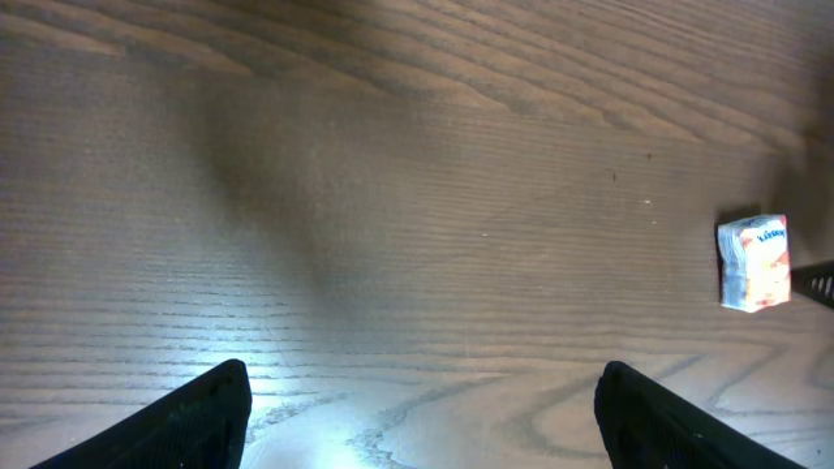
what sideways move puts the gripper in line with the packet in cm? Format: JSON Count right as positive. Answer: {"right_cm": 26.6}
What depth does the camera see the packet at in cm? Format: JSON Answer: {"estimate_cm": 33.7}
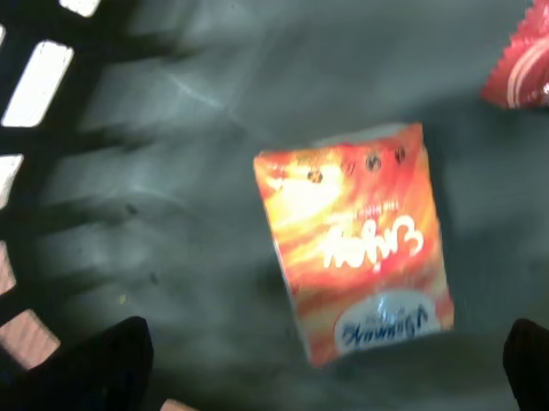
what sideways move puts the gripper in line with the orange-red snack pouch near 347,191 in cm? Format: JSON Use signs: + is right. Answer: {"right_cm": 0.7}
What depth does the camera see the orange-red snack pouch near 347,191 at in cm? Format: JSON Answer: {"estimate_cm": 10.7}
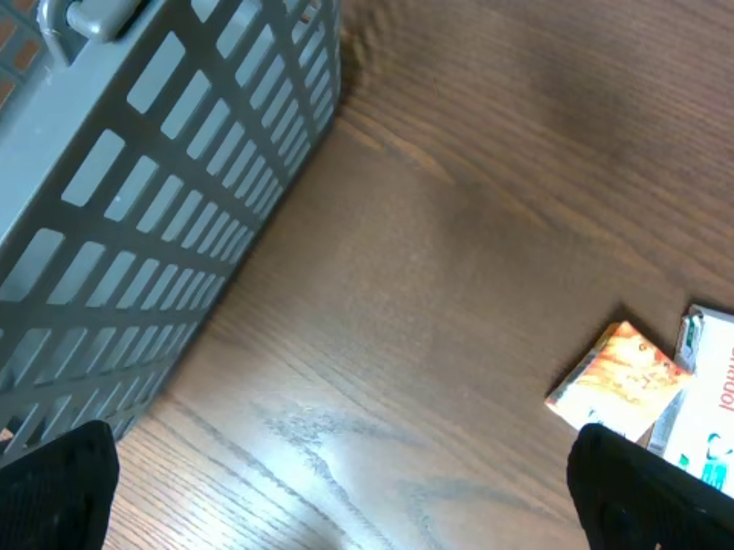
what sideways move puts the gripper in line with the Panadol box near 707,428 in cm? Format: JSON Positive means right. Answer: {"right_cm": 24.7}
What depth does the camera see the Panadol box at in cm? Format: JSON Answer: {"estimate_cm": 32.8}
